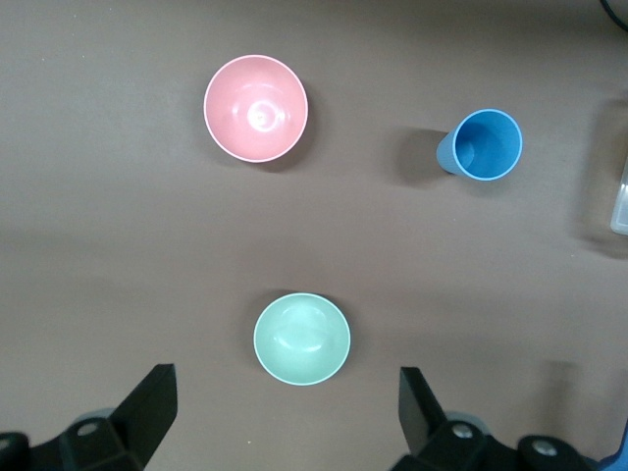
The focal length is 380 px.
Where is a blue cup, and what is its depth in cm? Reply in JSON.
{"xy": [483, 147], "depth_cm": 52.6}
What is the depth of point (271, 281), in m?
0.576
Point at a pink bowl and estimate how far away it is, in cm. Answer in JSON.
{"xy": [256, 100], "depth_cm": 53.4}
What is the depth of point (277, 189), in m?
0.560
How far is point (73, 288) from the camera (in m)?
0.576
